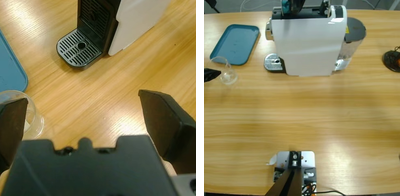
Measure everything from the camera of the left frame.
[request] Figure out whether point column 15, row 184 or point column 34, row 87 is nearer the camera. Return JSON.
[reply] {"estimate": "point column 15, row 184"}
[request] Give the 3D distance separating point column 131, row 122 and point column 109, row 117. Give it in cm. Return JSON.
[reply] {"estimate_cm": 4.8}
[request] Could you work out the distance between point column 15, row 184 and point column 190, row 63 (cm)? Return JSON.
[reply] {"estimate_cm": 44.3}
